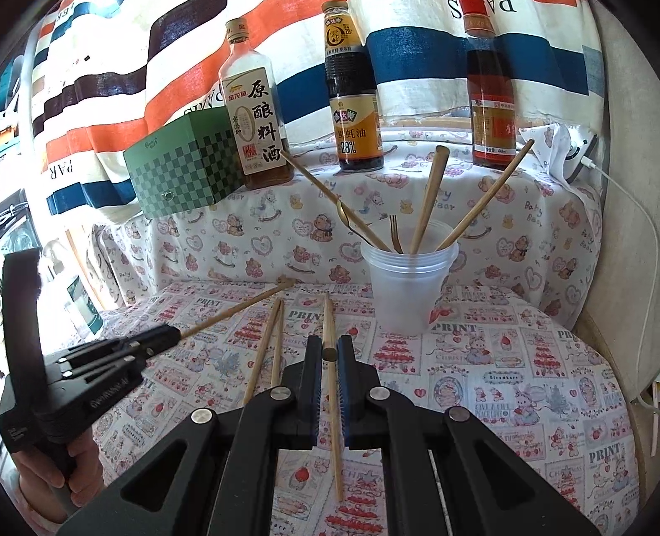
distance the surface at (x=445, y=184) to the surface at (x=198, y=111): 31.6cm.
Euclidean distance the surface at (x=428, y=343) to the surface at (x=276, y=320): 18.6cm.
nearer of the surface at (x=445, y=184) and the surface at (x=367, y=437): The surface at (x=367, y=437).
